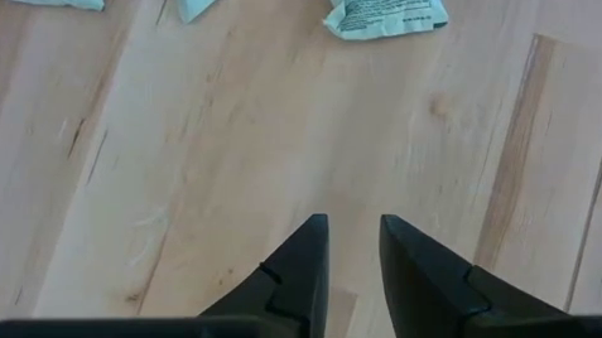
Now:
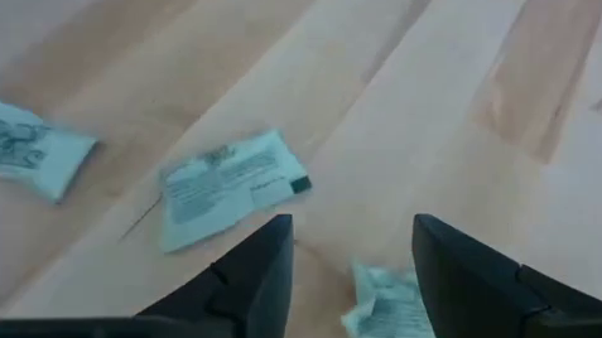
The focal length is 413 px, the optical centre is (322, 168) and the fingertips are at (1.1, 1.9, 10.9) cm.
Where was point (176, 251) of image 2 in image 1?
[193, 21]
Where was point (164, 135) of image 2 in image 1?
out of view
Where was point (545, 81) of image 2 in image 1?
out of view
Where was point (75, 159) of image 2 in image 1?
out of view
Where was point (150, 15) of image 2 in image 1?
out of view
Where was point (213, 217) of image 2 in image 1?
out of view
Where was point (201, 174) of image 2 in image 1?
out of view
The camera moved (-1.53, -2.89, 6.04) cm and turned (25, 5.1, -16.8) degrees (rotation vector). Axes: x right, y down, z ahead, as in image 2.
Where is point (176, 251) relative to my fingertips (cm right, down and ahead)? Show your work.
Match in image 1: (193, 21)
Lens distortion: small
With the camera's turn undone = (193, 21) rotated by (-25, -5.1, 16.8) degrees = (183, 169)
Disparity in y = 169 - 251 = -82 px
Pixels from centre = 169 - 168 = 1 px
Depth = (focal length * move down - pixels from centre * move ahead) / disparity = (413 * (-2.89) - 1 * 6.04) / (-82) = (-1193.57 - 6.04) / (-82) = -1199.61 / (-82) = 14.6 cm
Right of the camera = (x - centre x) * depth / focal length = (176 - 322) * 14.6 / 413 = -5.2 cm
Down from the camera = (y - centre y) * depth / focal length = (251 - 168) * 14.6 / 413 = 2.9 cm
From the fingertips = (right, down, depth) - fingertips = (-5.2, 2.9, 14.6) - (1.1, 1.9, 10.9) = (-6.3, 1.0, 3.7) cm
Would the fingertips close on that exact spot? no
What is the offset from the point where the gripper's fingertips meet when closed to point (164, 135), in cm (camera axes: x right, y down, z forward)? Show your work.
Match in image 1: out of view, so can't triangulate
Estimated depth: about 15.7 cm
Right of the camera = (x - centre x) * depth / focal length = (164 - 322) * 15.7 / 413 = -6.0 cm
Down from the camera = (y - centre y) * depth / focal length = (135 - 168) * 15.7 / 413 = -1.3 cm
From the fingertips = (right, down, depth) - fingertips = (-6.0, -1.3, 15.7) - (1.1, 1.9, 10.9) = (-7.1, -3.2, 4.8) cm
Would the fingertips close on that exact spot? no
